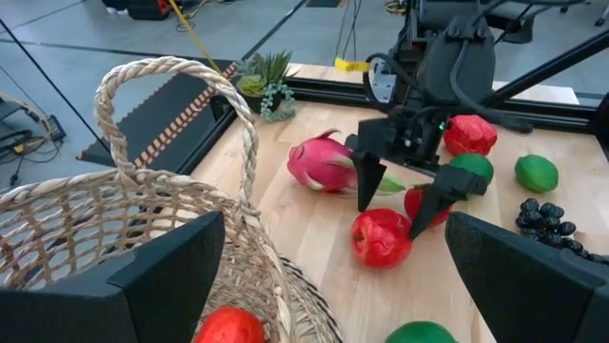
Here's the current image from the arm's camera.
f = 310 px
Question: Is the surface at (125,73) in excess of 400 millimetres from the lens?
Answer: No

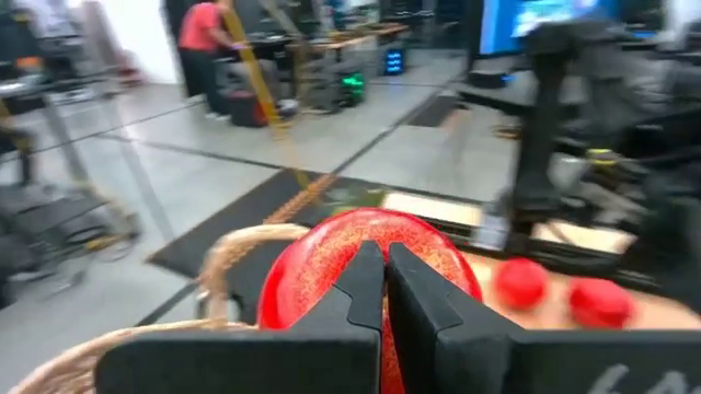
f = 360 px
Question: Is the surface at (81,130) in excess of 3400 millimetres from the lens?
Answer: Yes

